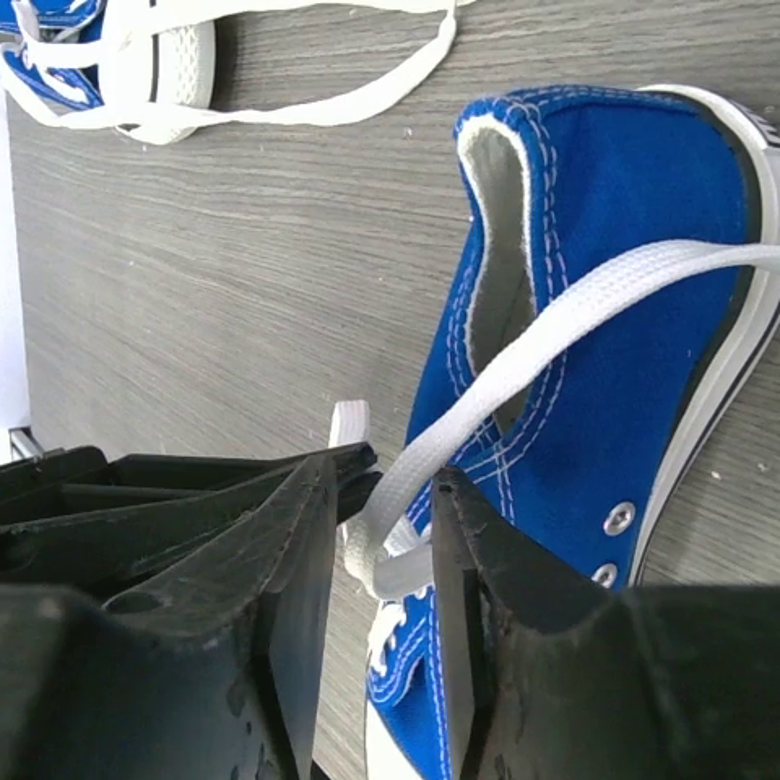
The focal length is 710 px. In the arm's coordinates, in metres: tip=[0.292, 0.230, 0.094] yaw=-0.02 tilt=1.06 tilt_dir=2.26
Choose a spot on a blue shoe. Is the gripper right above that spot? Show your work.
Blue shoe: at (608, 171)
Going straight down, the gripper lands at: (600, 422)
Error right in the image ≈ 0.041 m
Error up in the image ≈ 0.059 m
Image right, in the arm's axes = (cos(yaw), sin(yaw)) = (cos(-0.02), sin(-0.02)) = (1.000, -0.020)
Image up, in the arm's axes = (-sin(yaw), cos(yaw)) = (0.020, 1.000)
Move = error right × image right + error up × image up = 0.041 × (1.000, -0.020) + 0.059 × (0.020, 1.000) = (0.042, 0.058) m
Target = tip + move = (0.292, 0.230) + (0.042, 0.058) = (0.334, 0.288) m
Distance to move = √(0.042² + 0.058²) = 0.072 m
Lined up (within 0.02 m)? 0.072 ≥ 0.02, so no
